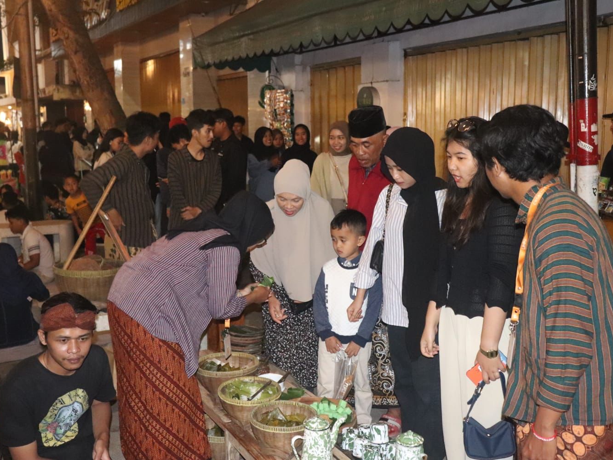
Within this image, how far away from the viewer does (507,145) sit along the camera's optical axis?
2006 millimetres

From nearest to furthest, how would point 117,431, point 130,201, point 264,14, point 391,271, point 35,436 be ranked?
1. point 35,436
2. point 391,271
3. point 117,431
4. point 130,201
5. point 264,14

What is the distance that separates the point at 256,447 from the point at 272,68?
766 centimetres

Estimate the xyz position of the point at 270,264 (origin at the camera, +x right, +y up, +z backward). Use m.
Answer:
(-0.25, -0.23, -4.34)

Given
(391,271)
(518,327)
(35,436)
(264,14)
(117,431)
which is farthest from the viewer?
(264,14)

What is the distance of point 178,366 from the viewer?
304cm

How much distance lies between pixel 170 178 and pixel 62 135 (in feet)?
26.7

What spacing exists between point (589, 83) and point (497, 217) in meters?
1.60

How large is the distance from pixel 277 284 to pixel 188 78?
32.5 feet

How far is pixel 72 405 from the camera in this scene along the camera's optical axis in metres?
2.88

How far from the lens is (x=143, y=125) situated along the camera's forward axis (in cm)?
486

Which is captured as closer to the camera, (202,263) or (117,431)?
(202,263)

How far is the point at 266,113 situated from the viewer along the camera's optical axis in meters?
9.85

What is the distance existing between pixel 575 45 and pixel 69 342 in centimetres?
317

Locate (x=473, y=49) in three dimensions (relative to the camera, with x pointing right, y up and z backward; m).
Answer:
(1.68, 1.81, -6.44)

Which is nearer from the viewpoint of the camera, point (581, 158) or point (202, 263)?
point (202, 263)

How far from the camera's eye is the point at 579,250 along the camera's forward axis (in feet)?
6.08

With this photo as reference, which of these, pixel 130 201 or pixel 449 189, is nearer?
pixel 449 189

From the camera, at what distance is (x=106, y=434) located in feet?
9.93

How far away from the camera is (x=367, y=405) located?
3.95m

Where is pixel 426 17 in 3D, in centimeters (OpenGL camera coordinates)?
(103, 182, -550)

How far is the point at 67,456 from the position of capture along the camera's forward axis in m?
2.87

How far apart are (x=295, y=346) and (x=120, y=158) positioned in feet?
6.47
